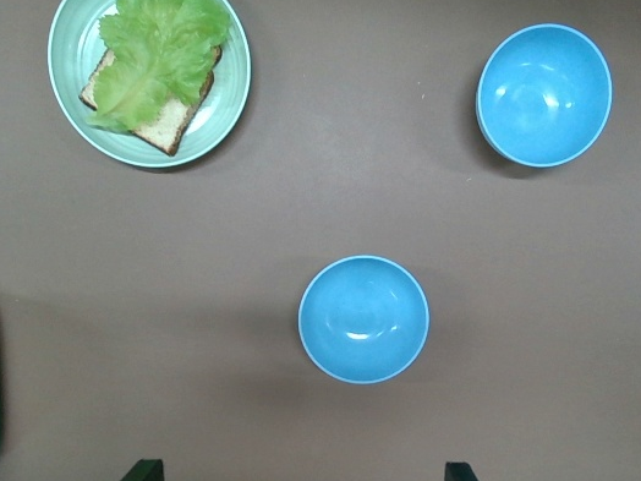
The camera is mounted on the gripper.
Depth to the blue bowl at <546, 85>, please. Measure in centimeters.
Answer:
About 49.7 cm
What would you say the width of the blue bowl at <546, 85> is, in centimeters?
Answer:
About 13.0 cm
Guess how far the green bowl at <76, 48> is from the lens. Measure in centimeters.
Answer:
About 47.8 cm
